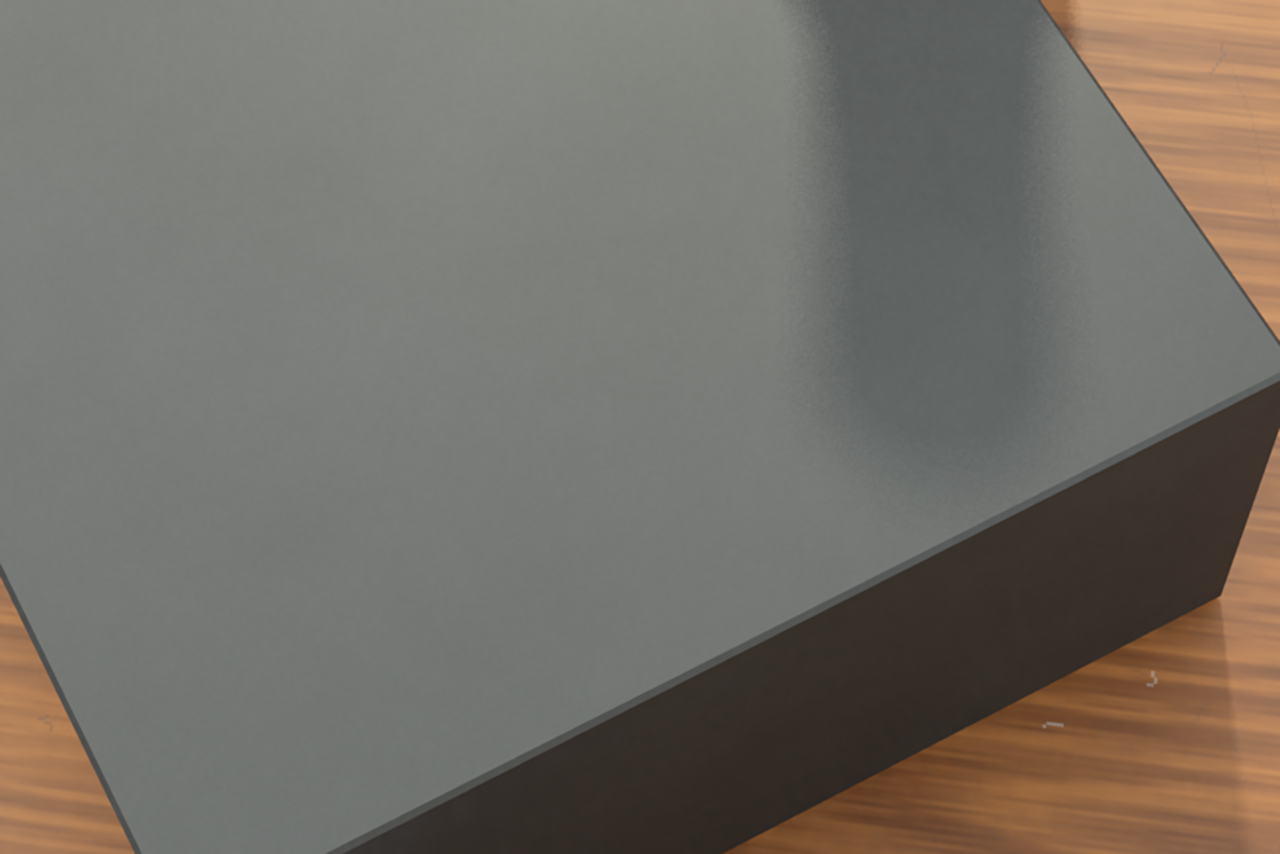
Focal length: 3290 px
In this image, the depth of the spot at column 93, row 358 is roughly 45.5cm.
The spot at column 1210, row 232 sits 55.2cm from the camera.
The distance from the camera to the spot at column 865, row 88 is 47.2cm.
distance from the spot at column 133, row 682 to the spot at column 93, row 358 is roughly 4.9cm
